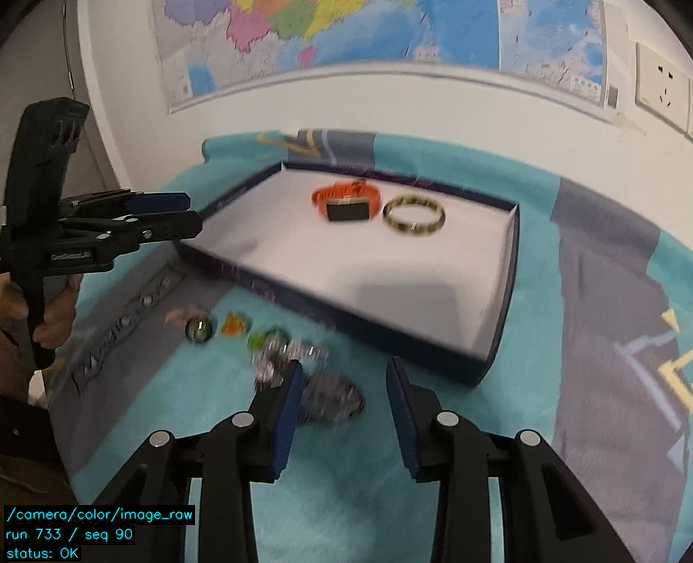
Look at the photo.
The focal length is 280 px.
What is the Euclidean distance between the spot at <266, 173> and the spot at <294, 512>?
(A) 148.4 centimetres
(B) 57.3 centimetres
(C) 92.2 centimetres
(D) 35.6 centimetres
D
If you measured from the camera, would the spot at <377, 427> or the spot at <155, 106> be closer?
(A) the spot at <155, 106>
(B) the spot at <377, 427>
B
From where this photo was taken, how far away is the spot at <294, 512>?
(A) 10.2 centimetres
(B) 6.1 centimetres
A
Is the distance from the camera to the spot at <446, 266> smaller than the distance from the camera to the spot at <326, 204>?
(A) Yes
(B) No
A
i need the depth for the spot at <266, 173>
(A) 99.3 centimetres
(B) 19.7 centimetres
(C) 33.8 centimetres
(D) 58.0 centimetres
C
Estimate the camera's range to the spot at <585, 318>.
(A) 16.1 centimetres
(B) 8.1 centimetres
A
